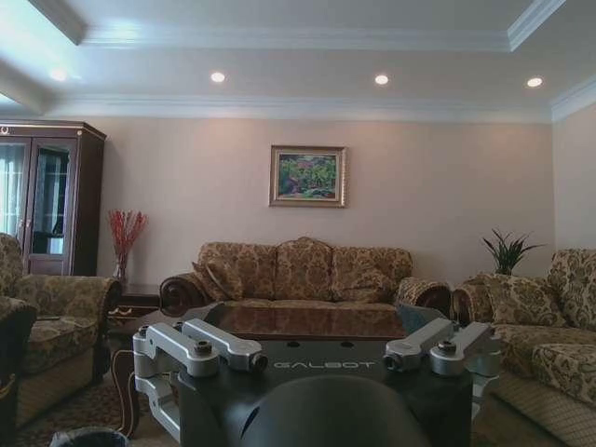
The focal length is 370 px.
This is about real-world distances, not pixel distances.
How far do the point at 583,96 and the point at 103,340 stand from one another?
14.572 feet

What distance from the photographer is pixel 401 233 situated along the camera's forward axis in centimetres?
366.6

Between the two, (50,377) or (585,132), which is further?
(585,132)

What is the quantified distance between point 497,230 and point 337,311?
2.278m

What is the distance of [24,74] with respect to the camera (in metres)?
3.397

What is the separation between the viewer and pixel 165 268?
3.677m

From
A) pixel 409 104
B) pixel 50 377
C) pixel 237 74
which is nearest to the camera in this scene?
pixel 50 377

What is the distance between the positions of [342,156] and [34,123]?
9.678 feet

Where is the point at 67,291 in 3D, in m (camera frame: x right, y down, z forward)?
(-1.409, 0.408, 2.257)

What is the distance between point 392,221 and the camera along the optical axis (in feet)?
12.068

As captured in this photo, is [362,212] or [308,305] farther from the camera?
[362,212]

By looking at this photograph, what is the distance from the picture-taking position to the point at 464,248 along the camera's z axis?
363.8 centimetres

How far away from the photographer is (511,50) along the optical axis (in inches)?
110.15

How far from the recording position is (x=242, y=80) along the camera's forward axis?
3.428m

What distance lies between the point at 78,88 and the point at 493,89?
13.391 ft

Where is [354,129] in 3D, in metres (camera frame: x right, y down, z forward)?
(0.632, -0.994, 3.768)

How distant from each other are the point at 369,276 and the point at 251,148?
1.752m

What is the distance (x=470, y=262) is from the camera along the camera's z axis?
362.3 centimetres

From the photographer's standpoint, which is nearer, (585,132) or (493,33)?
(493,33)

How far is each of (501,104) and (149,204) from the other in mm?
3775

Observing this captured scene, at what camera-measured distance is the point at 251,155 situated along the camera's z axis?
376.2 centimetres

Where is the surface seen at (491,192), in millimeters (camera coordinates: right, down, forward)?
(2016, -342, 3685)

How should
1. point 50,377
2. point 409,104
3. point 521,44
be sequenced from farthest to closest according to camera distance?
1. point 409,104
2. point 521,44
3. point 50,377
